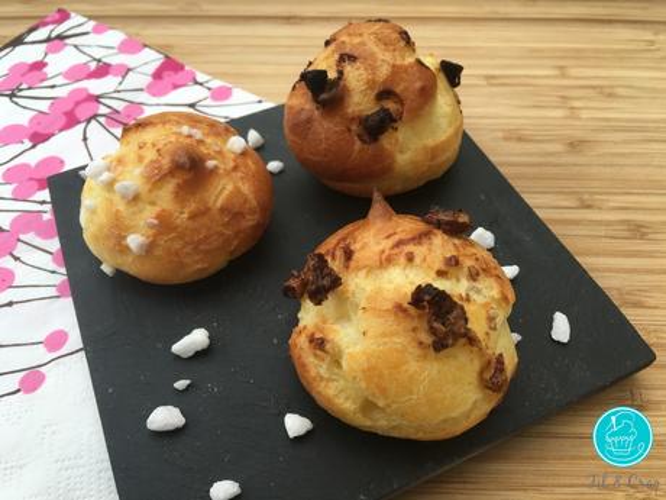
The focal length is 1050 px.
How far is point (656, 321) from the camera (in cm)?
28.1
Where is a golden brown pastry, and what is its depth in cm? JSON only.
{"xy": [403, 326], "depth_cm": 23.4}
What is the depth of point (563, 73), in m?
0.364
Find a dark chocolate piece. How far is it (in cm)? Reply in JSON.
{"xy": [442, 316], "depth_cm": 23.1}
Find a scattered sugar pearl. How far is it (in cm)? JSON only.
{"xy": [191, 342], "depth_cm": 26.3}
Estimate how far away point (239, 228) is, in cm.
27.4
